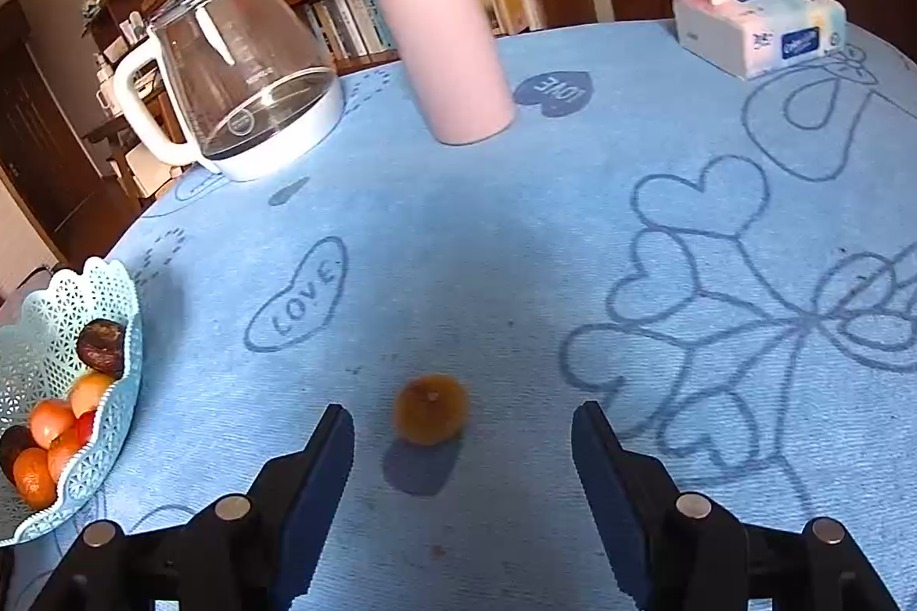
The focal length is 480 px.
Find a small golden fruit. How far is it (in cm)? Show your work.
Position in the image: (430, 409)
Edges: (393, 410), (469, 410)
Size in pixels = 469 − 393 = 76 px
Physical size ≈ 2.7 cm
Depth = focal length × physical size ÷ size in pixels = 480 × 2.7 ÷ 76 = 17.1 cm
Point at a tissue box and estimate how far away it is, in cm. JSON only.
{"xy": [756, 23], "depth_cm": 25.2}
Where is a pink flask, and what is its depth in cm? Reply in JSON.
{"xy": [439, 23], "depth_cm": 26.1}
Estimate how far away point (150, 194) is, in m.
2.617
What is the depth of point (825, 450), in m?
0.121
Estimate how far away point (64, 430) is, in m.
0.204
